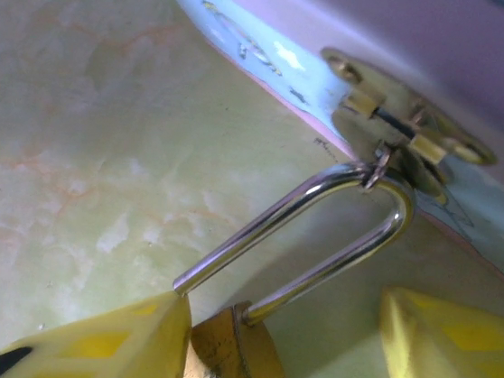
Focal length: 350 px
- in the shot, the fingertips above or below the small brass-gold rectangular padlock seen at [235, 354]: above
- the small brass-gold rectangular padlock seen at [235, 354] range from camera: 8 cm
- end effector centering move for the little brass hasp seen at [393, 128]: 1 cm to the right, 6 cm up
